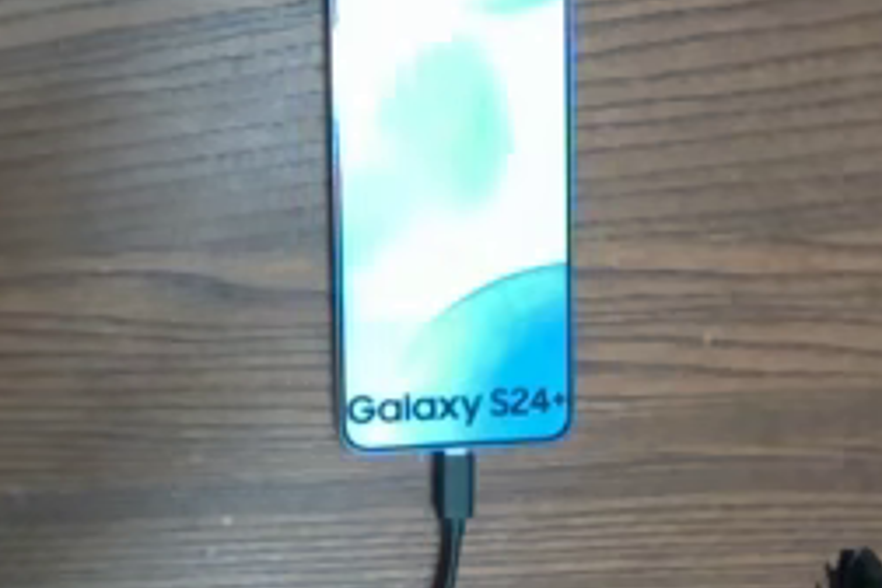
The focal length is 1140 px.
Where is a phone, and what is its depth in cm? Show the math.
Pixel: (449, 8)
Edge pixels: (334, 194), (568, 194)
Apparent span = 568 - 334 = 234 px
Physical span ≈ 7.4 cm
Distance from the camera = focal length * physical span / apparent span = 1140 * 7.4 / 234 = 36.1 cm
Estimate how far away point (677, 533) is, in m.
0.378
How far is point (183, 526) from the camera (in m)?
0.356
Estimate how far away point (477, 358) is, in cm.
35.6
